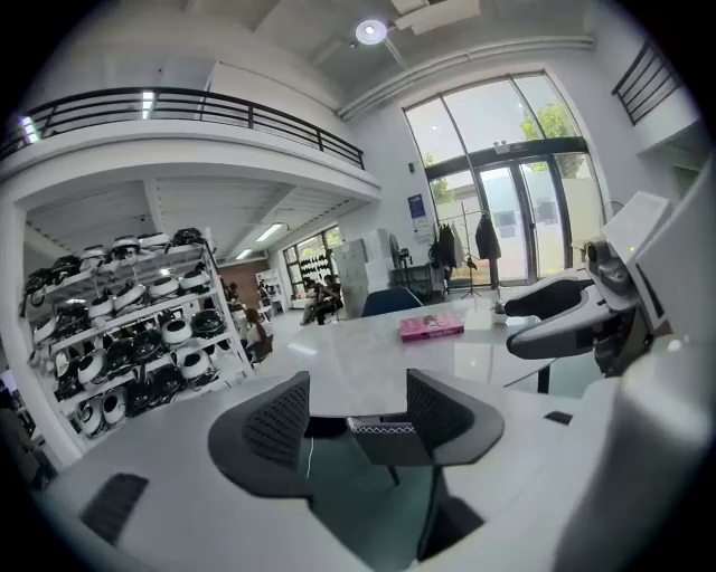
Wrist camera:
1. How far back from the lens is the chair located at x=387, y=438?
22.6 centimetres
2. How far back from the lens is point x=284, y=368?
64.1 centimetres
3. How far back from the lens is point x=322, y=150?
263.4 centimetres
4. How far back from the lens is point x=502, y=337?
46.9 centimetres
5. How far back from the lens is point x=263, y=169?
159.8 centimetres
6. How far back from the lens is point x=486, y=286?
317.4 centimetres
